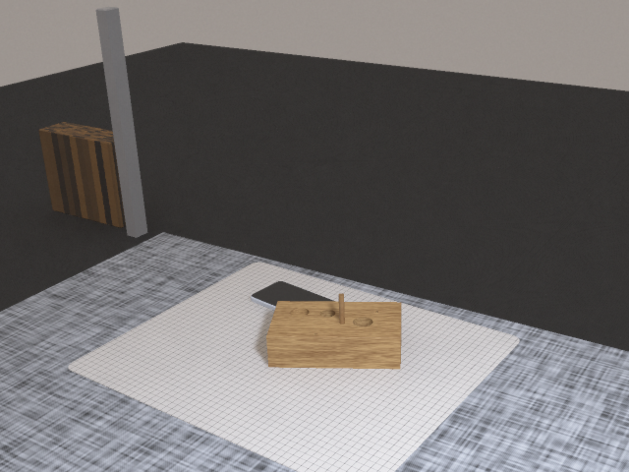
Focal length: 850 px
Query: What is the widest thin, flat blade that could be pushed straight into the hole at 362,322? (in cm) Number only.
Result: 3
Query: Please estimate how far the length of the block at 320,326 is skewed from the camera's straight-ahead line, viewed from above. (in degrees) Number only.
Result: 83
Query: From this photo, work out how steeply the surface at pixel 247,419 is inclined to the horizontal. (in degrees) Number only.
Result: 0
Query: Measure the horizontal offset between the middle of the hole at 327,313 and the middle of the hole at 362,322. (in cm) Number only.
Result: 5
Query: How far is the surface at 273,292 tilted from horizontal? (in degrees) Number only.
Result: 0
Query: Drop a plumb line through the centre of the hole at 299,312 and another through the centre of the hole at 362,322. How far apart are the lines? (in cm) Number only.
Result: 9
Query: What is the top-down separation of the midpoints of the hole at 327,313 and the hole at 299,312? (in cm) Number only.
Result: 4
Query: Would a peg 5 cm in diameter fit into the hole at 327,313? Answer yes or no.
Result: no
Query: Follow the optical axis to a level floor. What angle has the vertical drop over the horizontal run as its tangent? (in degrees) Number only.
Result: 23
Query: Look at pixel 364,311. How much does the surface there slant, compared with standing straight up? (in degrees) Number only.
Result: 90
